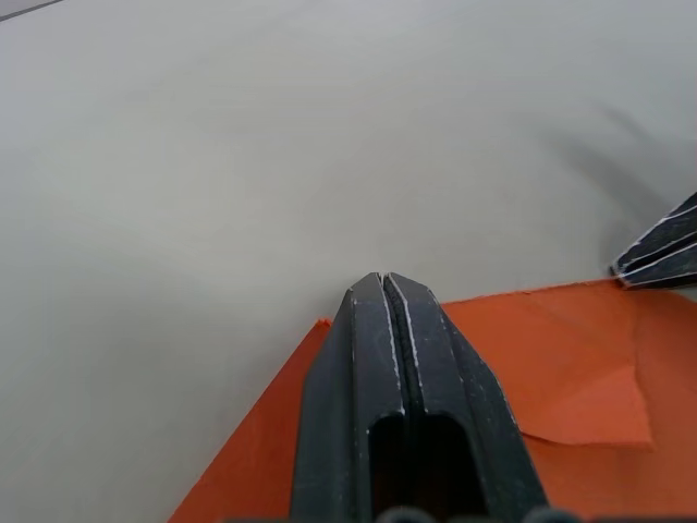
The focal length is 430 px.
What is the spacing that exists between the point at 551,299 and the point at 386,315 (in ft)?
0.24

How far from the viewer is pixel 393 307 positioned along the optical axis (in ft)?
0.24

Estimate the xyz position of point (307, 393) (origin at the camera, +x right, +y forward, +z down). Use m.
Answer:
(-0.006, 0.061, 0.019)

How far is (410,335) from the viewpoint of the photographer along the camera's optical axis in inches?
2.60

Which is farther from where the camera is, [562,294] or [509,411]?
[562,294]

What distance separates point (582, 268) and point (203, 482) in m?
0.12

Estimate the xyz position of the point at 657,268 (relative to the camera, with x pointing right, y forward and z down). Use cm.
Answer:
(8.5, 11.6, 0.2)

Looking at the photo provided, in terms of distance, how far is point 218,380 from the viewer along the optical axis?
0.10 metres

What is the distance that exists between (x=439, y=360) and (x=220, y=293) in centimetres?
6.8

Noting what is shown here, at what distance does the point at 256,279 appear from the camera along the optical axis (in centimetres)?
11.6

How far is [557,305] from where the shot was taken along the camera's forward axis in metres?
0.12

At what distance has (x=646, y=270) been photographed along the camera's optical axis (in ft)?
0.39

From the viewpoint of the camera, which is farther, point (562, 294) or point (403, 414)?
point (562, 294)

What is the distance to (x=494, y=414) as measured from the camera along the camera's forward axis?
0.191 ft

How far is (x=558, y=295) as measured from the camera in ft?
0.40

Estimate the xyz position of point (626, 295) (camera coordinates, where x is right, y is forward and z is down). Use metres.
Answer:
(0.083, 0.126, 0.011)

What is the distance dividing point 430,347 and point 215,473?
0.171ft

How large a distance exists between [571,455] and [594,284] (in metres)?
0.06

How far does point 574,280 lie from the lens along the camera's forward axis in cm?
12.8
